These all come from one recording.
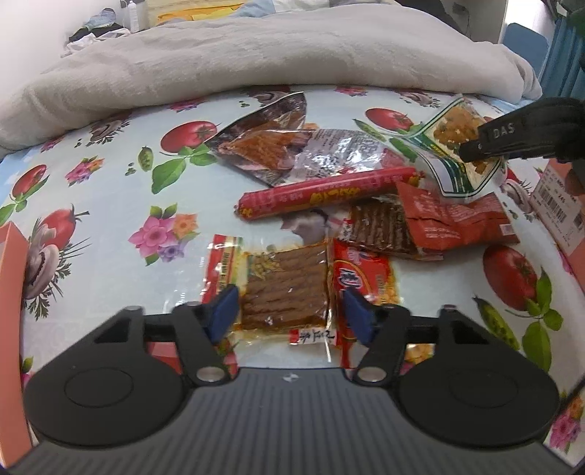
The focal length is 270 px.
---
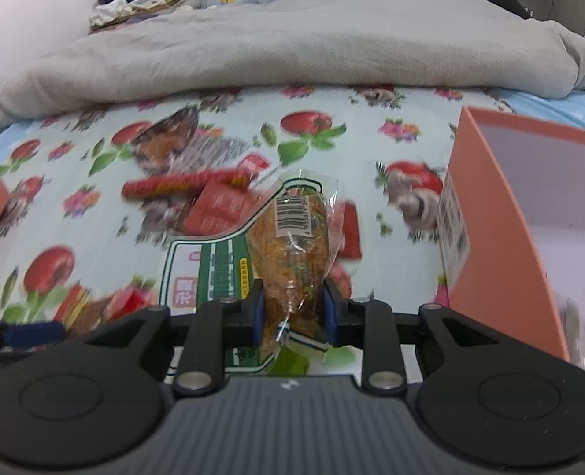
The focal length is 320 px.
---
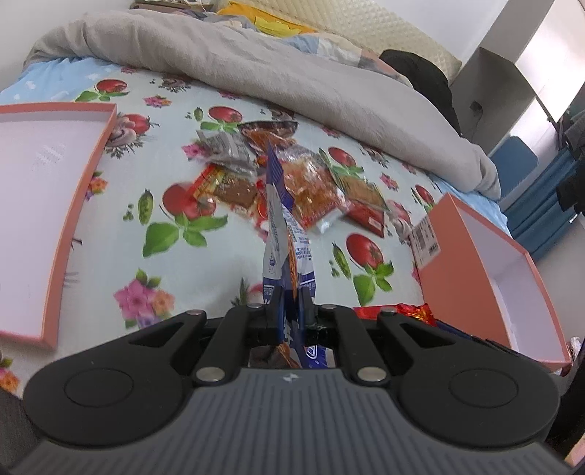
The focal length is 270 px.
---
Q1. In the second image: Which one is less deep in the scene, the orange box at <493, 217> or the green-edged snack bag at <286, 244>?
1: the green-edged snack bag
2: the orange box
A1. 1: the green-edged snack bag

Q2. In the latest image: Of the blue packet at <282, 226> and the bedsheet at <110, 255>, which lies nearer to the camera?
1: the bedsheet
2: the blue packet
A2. 2: the blue packet

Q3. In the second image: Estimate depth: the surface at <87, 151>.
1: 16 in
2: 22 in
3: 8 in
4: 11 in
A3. 1: 16 in

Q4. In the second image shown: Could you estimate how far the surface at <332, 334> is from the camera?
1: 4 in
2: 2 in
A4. 1: 4 in

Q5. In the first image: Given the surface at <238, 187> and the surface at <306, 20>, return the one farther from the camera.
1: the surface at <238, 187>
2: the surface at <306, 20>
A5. 2: the surface at <306, 20>

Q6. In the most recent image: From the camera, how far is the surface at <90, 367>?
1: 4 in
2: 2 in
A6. 2: 2 in

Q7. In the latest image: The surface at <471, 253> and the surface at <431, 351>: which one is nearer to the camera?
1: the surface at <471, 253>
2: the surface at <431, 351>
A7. 2: the surface at <431, 351>

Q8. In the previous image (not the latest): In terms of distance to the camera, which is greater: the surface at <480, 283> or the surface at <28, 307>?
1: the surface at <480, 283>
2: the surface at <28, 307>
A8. 2: the surface at <28, 307>

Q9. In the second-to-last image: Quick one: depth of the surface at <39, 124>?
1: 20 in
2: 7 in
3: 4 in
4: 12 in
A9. 1: 20 in

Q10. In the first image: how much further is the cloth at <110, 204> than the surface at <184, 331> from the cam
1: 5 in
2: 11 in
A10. 1: 5 in

